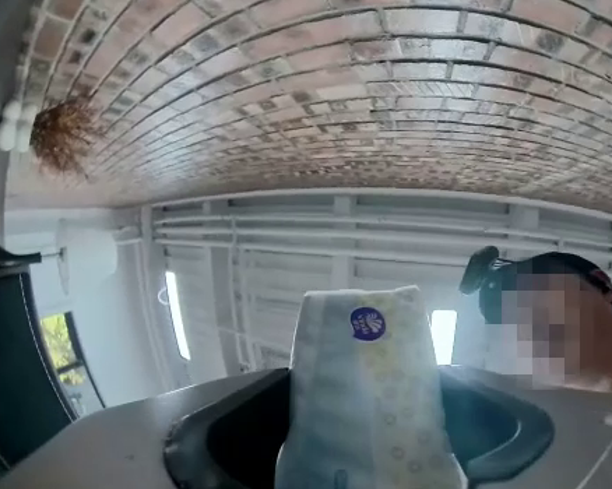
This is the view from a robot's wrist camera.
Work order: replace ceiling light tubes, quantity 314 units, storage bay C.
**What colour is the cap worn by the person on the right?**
The cap is black.

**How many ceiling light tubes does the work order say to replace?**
The work order says to replace 314 units.

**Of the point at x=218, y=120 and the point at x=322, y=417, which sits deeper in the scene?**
point at x=218, y=120

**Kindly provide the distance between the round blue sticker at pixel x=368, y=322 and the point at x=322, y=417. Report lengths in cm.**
5

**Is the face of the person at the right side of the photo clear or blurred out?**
The person's face is blurred out with pixelation.

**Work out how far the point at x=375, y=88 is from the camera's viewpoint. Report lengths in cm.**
40

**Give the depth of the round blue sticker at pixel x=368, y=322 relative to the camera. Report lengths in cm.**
9

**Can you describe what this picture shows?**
A wide-angle, upward-looking view shows a pale, soft-looking package with a round emblem in front of a dark-edged gripper, with a brick wall, a white ceiling with pipes and lights, and a person in a cap with a blurred face.

